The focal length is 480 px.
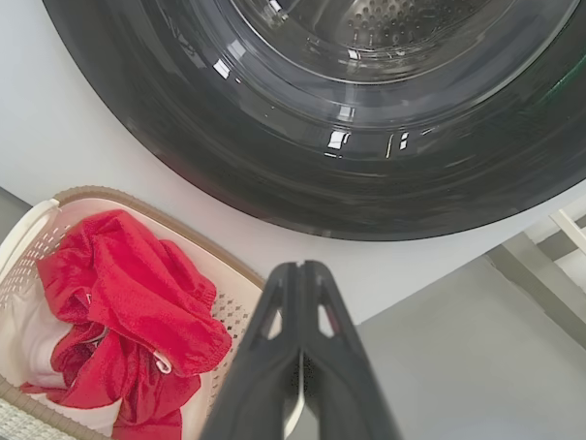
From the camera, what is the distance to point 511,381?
3.653 ft

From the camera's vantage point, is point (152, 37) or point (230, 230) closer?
point (152, 37)

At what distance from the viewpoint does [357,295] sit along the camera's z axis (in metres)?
0.541

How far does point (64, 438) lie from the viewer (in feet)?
1.112

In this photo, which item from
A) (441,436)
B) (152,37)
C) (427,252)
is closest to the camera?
(152,37)

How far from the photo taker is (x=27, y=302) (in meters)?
0.448

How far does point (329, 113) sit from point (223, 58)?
102mm

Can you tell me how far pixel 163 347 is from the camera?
401 millimetres

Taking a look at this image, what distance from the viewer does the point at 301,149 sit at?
15.37 inches

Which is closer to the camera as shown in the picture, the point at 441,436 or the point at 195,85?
the point at 195,85

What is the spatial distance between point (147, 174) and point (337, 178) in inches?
7.76

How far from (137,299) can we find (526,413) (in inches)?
40.43

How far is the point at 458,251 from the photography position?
0.479 meters

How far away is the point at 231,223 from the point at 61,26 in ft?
0.792

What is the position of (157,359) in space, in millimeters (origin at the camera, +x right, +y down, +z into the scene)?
(-115, 119, 406)

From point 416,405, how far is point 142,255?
1.982 ft

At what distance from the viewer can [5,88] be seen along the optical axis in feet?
1.394

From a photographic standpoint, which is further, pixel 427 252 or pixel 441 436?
pixel 441 436

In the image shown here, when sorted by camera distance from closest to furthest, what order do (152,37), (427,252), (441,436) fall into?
1. (152,37)
2. (427,252)
3. (441,436)

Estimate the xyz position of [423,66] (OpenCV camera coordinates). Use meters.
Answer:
(0.107, -0.125, 0.373)

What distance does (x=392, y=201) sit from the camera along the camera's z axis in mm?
399

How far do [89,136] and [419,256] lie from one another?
1.156ft

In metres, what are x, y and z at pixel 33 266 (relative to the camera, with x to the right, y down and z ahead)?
(-0.246, 0.044, 0.446)
